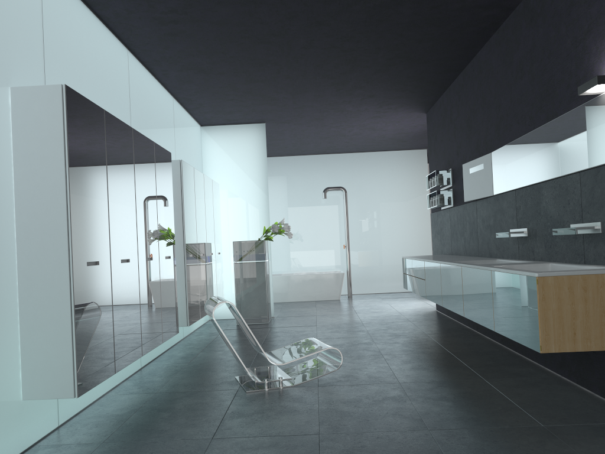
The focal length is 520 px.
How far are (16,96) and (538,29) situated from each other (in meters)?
4.65

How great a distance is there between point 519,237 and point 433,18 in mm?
2594

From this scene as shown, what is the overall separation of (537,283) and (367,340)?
12.6ft

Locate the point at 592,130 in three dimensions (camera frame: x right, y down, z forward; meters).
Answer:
(2.29, -0.85, 4.14)

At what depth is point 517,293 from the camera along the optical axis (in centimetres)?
400

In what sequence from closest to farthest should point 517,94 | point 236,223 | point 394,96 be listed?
point 517,94
point 394,96
point 236,223

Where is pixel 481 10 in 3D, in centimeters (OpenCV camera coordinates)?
(193, -245, 563)

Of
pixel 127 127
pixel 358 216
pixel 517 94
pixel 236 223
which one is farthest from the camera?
pixel 358 216

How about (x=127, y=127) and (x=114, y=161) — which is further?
(x=127, y=127)

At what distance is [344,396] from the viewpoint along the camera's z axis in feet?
15.3

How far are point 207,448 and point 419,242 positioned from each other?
11054 mm

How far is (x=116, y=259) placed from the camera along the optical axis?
177 inches

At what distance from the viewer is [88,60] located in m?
5.09

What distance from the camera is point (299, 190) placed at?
14.0 meters

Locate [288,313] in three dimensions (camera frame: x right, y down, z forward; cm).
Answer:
(-28, 152, 1069)

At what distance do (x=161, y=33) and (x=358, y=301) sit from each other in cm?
791

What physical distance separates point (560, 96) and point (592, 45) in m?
0.62

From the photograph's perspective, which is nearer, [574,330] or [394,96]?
[574,330]

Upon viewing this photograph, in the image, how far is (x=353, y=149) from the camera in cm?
1352

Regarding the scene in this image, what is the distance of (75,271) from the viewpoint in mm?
3721

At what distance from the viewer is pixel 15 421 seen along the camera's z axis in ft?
11.8

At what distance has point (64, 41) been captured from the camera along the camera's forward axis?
4584mm
